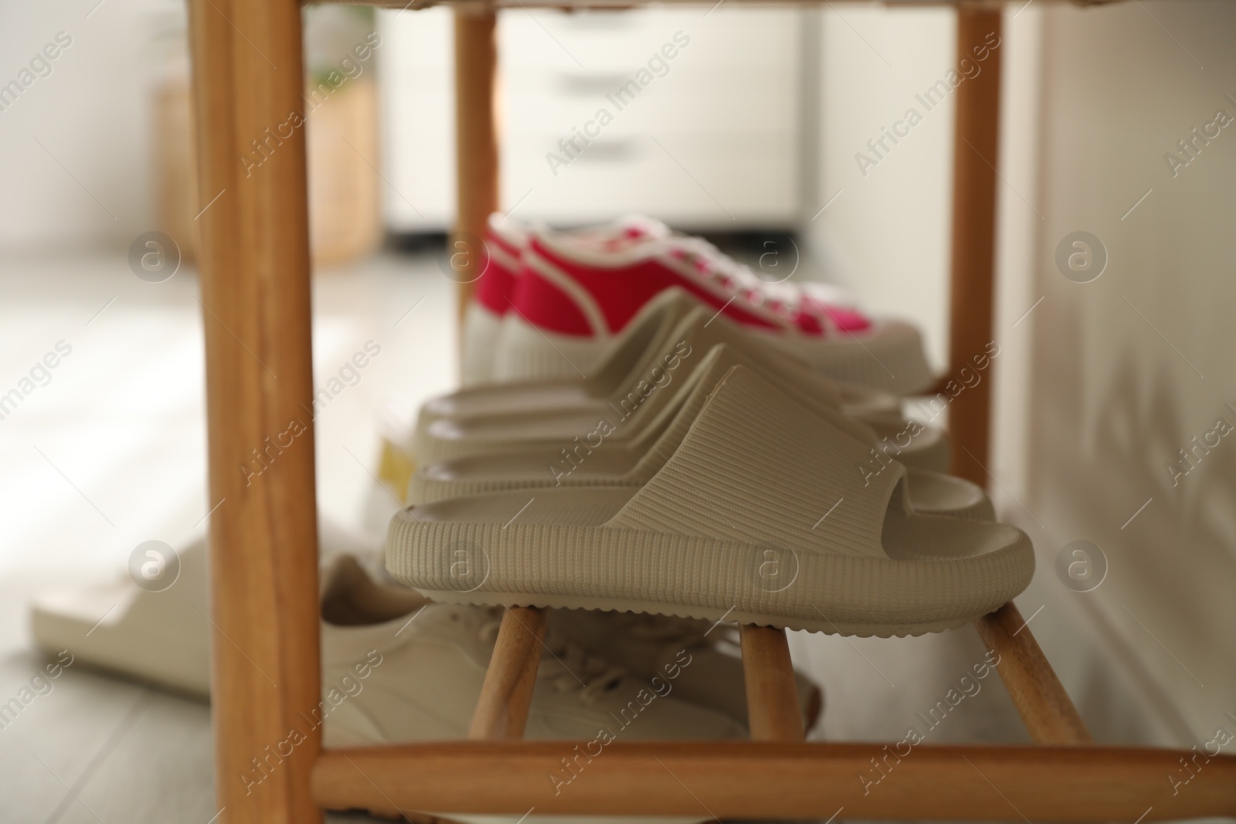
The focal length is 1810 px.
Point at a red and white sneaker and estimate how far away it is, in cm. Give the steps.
Pixel: (642, 269)
Endpoints: (516, 292), (920, 336)
Apparent span = √((920 - 516)² + (336 - 292)²) = 406 px
Actual span ≈ 24.0 cm
Depth = focal length × actual span / apparent span = 1810 × 24.0 / 406 = 107.0 cm
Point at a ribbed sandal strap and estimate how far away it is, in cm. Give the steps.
Pixel: (766, 477)
Endpoints: (663, 467), (902, 492)
Apparent span = √((902 - 663)² + (492 - 467)²) = 240 px
Actual span ≈ 9.1 cm
Depth = focal length × actual span / apparent span = 1810 × 9.1 / 240 = 68.6 cm
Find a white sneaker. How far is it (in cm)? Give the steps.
Pixel: (665, 646)
Endpoints: (551, 612), (821, 708)
Apparent span = √((821 - 551)² + (708 - 612)²) = 287 px
Actual span ≈ 14.3 cm
Depth = focal length × actual span / apparent span = 1810 × 14.3 / 287 = 90.2 cm
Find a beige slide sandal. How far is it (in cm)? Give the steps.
Pixel: (727, 534)
Endpoints: (391, 534), (1029, 539)
Apparent span = √((1029 - 391)² + (539 - 534)²) = 638 px
Actual span ≈ 23.7 cm
Depth = focal length × actual span / apparent span = 1810 × 23.7 / 638 = 67.2 cm
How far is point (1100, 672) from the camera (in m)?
0.919
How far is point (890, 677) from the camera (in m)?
0.985
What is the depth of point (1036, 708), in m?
0.638
